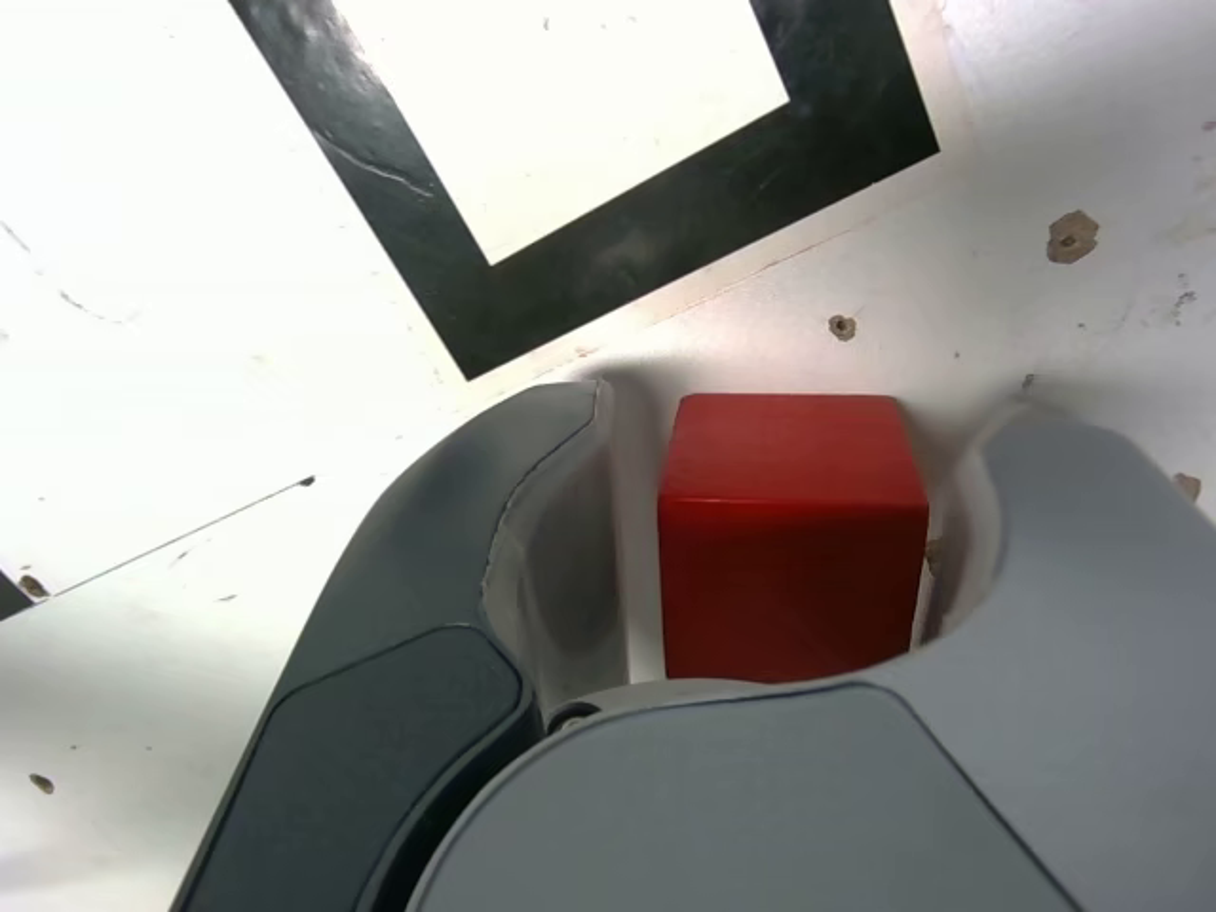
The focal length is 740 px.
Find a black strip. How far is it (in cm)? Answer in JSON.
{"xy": [850, 128], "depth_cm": 12.1}
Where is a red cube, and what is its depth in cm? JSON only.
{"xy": [791, 498], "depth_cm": 11.2}
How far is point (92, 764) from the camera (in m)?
0.259
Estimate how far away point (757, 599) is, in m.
0.118
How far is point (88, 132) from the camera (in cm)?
14.8
